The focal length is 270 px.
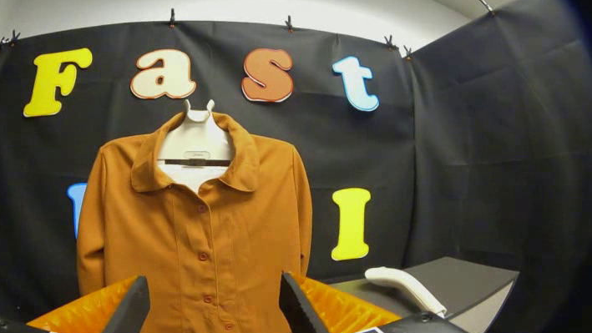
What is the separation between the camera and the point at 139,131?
2.626 ft

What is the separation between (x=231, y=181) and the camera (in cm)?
45.2

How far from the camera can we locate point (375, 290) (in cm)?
56.2

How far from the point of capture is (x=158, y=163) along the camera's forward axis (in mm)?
441

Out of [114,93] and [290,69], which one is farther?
[290,69]

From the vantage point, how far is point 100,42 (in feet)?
2.564

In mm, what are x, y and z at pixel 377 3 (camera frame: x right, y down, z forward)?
(645, -1184, 1450)

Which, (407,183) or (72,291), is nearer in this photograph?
(72,291)

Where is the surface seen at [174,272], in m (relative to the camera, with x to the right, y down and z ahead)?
(-0.188, 0.205, 0.388)

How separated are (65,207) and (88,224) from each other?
1.673 ft

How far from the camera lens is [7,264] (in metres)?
0.527

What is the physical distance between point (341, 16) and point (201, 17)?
29.69 inches

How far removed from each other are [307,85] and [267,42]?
0.875ft

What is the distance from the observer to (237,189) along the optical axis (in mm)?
458

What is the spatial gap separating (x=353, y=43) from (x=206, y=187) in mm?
1105

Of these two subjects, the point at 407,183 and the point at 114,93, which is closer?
the point at 114,93

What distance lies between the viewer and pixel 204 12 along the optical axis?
1.014 m

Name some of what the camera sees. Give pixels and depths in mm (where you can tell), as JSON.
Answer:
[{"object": "buttoned shirt", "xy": [199, 252], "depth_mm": 409}, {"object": "table", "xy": [467, 280]}]
